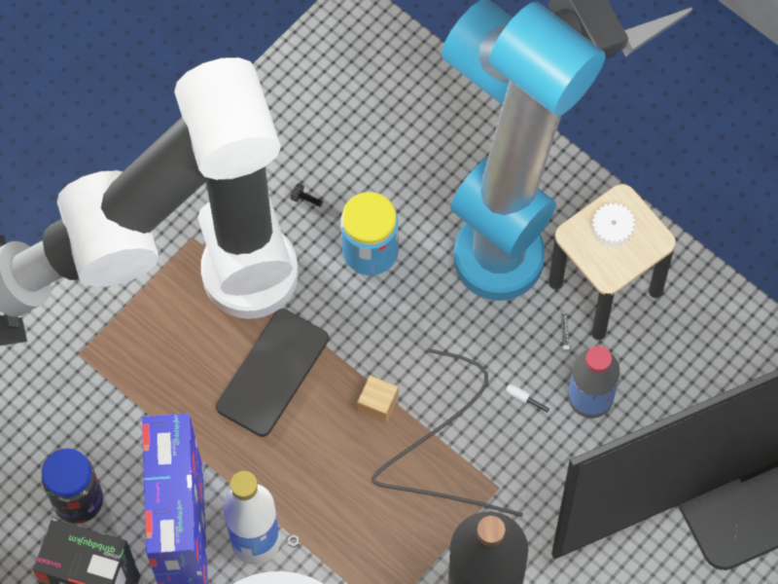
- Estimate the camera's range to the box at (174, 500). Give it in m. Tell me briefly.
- About 2.78 m from the camera.
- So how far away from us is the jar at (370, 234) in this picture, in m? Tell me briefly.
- Estimated at 3.00 m.
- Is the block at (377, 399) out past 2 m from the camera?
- yes
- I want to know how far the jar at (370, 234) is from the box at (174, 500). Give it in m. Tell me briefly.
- Around 0.44 m, point to point.
